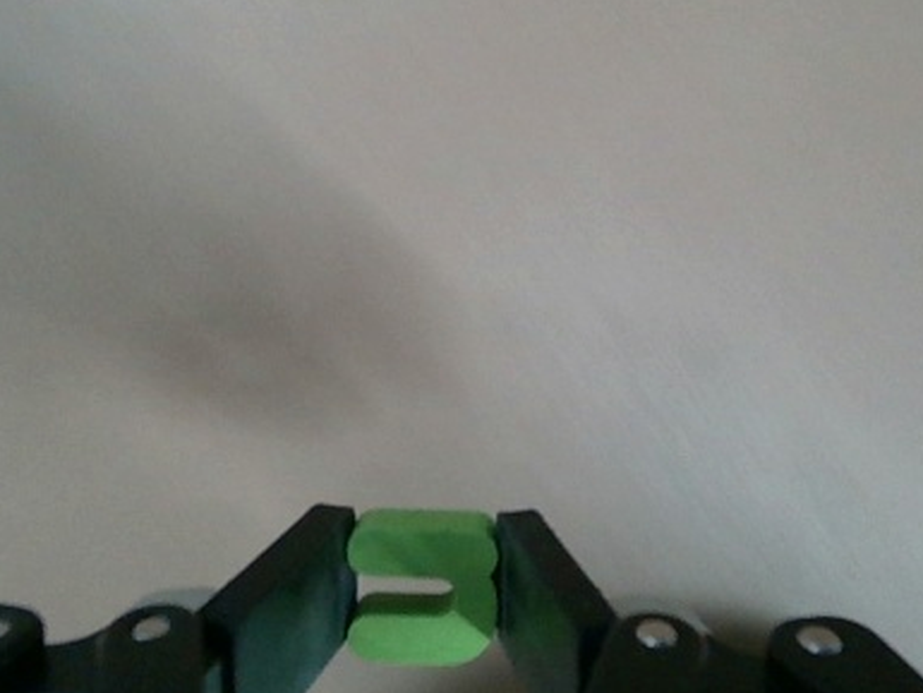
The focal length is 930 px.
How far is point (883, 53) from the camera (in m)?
0.231
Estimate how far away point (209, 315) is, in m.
0.211
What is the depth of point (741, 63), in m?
0.225
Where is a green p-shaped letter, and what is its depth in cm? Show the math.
Location: (442, 629)
Opposite edges: (423, 511), (423, 665)
Span in pixels = 665 - 511 = 154 px
Physical span ≈ 2.4 cm
Depth = focal length · physical span / span in pixels = 930 · 2.4 / 154 = 14.5 cm
